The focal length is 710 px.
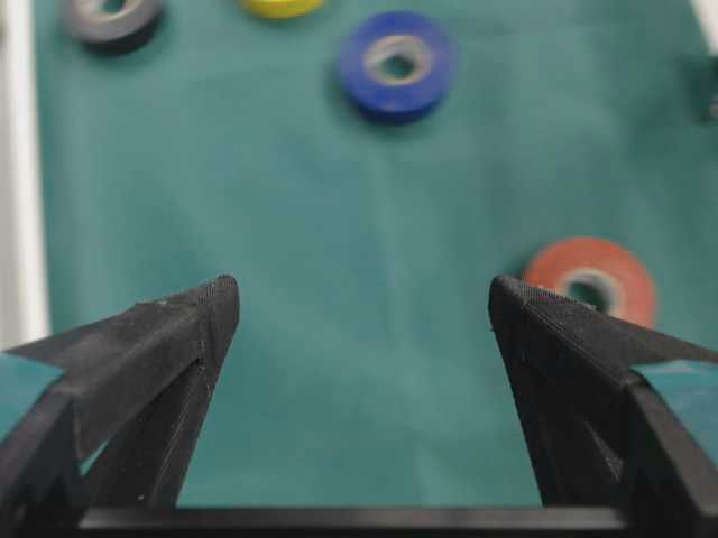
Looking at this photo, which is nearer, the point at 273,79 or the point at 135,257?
the point at 135,257

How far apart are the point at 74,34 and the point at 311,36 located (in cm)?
16.5

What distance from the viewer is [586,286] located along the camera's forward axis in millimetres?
436

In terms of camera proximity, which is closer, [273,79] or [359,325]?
[359,325]

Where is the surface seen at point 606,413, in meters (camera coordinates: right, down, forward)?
(0.035, 0.020, 0.099)

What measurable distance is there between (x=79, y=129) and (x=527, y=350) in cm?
40.9

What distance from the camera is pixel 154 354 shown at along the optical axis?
0.388 feet

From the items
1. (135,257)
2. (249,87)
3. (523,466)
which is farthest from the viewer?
(249,87)

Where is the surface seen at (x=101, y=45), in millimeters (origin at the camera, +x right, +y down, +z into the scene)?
(-171, -151, 481)

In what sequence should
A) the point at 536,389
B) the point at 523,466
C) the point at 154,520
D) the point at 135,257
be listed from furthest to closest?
the point at 135,257 → the point at 523,466 → the point at 536,389 → the point at 154,520

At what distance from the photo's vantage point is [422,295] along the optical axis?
0.436m

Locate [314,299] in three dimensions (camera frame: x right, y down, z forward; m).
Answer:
(-0.024, 0.020, 0.434)

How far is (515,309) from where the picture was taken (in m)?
0.143

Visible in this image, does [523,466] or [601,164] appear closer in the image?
[523,466]

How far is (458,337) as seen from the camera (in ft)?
1.403

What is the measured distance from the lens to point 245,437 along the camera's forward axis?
1.338ft

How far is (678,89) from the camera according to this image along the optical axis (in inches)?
18.92

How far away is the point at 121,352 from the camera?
110mm

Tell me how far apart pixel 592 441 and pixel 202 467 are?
1.031ft

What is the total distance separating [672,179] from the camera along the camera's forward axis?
46.0 cm

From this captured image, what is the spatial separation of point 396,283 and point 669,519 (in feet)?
1.164

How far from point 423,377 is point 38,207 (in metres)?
0.264

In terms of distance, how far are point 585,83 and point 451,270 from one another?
0.165m
